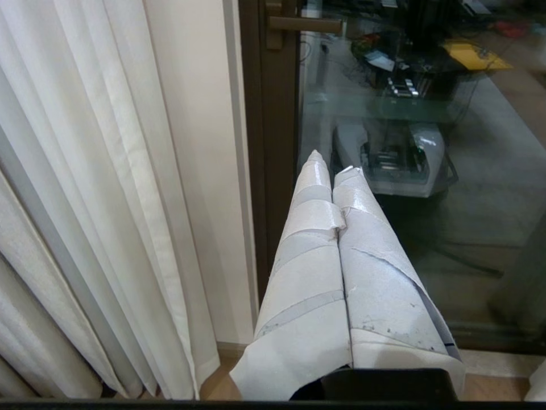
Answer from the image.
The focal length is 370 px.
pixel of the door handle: x=303, y=23
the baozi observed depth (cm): no baozi visible
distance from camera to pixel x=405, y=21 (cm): 61
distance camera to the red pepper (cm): not in this picture
